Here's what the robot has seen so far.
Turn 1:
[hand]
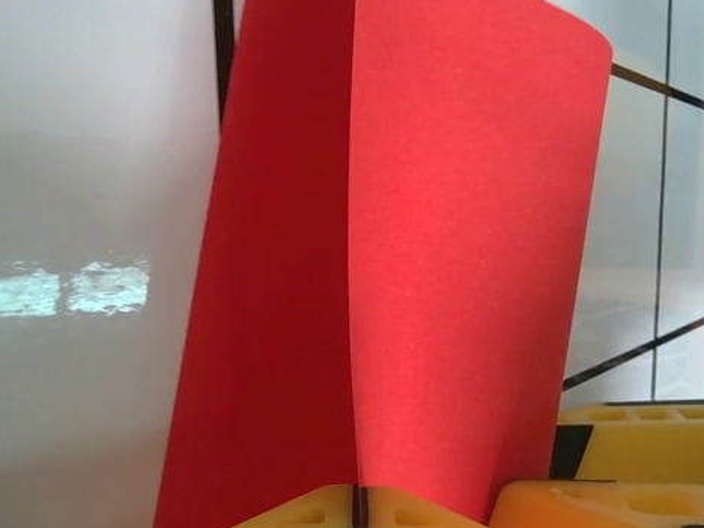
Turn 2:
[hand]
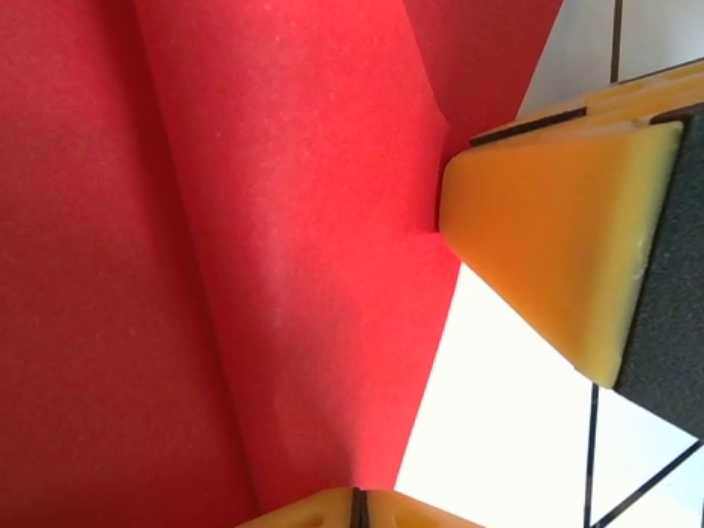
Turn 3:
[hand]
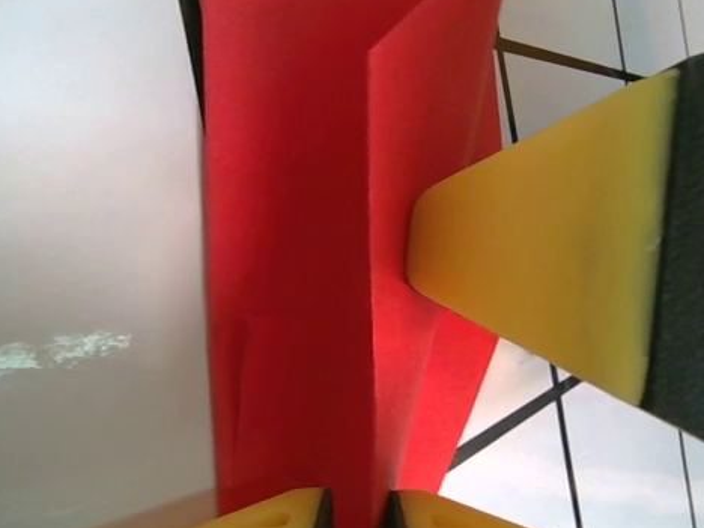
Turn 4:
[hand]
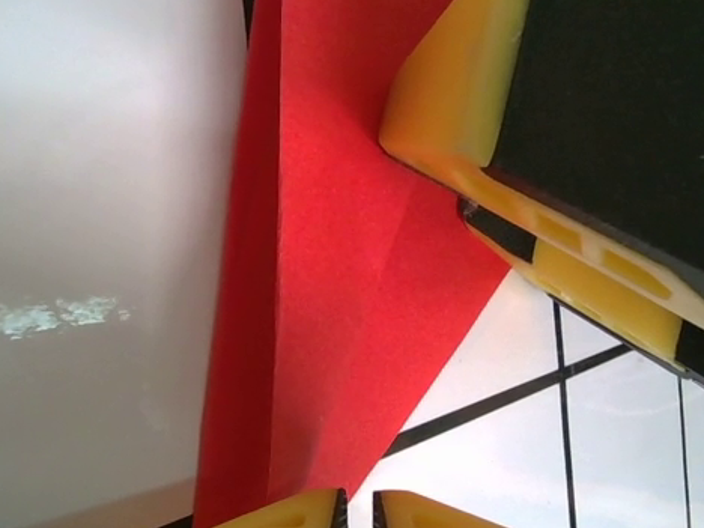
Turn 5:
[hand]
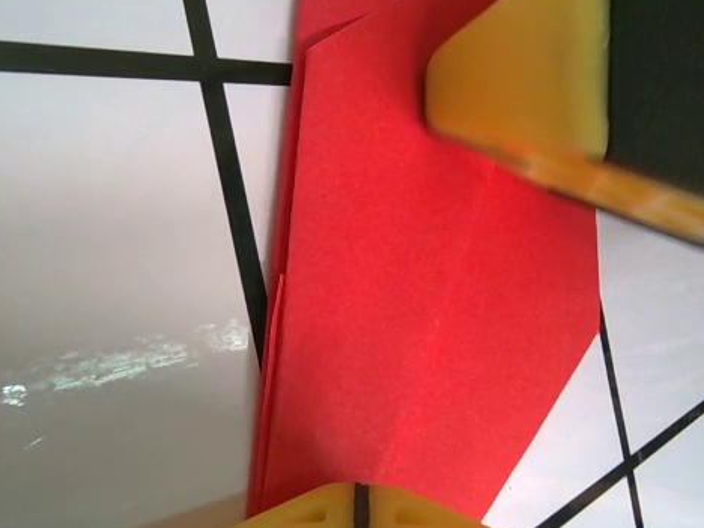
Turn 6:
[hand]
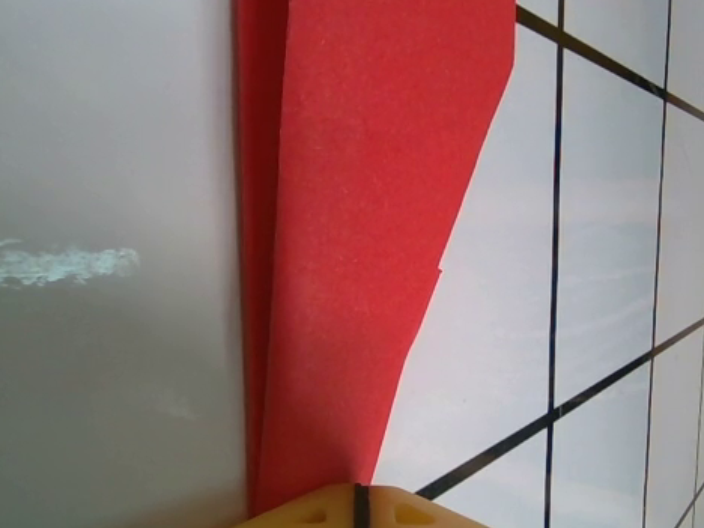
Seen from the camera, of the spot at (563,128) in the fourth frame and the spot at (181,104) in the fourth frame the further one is the spot at (181,104) in the fourth frame.
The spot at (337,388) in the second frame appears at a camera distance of 90mm.
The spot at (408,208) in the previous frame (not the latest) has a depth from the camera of 114mm.
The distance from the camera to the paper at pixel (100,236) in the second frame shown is 66mm.
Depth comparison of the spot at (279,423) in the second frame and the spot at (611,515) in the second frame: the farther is the spot at (611,515) in the second frame.
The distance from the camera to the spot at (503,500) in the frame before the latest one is 122mm.
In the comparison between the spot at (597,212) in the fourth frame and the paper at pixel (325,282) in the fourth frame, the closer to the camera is the spot at (597,212) in the fourth frame.
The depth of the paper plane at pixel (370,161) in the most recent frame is 97mm.
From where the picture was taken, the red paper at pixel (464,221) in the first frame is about 124mm away.
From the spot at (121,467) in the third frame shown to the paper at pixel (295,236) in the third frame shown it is 43mm.
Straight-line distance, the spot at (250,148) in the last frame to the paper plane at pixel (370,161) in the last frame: 23mm.
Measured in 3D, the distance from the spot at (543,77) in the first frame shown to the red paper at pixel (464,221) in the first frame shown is 42mm.
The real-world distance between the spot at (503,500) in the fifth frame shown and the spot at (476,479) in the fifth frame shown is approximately 11mm.
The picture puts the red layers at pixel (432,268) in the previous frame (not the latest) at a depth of 116mm.
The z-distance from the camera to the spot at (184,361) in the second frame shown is 73mm.
